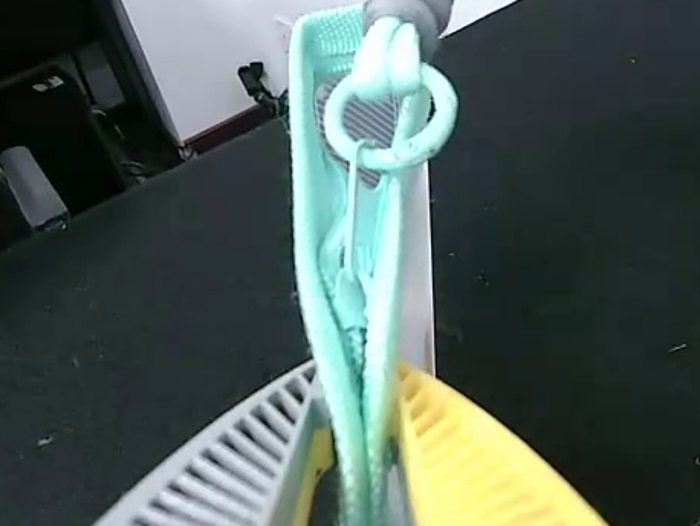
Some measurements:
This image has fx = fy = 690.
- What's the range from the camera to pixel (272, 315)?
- 44.2 cm
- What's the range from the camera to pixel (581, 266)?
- 40.2 cm
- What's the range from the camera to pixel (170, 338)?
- 45.9 cm
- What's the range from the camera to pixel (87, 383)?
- 45.5 cm
